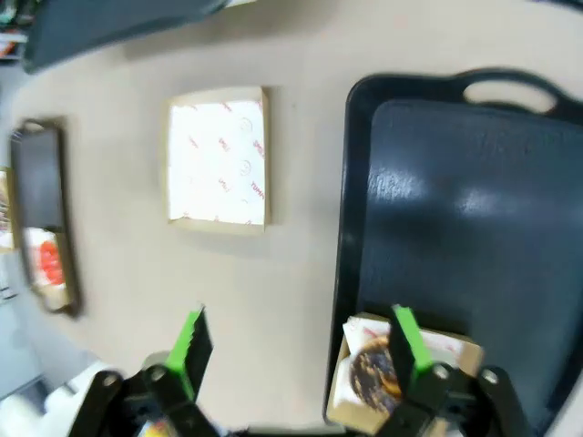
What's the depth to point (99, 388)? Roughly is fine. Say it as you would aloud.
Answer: eight centimetres
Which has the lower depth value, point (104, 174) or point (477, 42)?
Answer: point (477, 42)
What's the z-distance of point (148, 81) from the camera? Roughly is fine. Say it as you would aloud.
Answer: thirty-seven centimetres
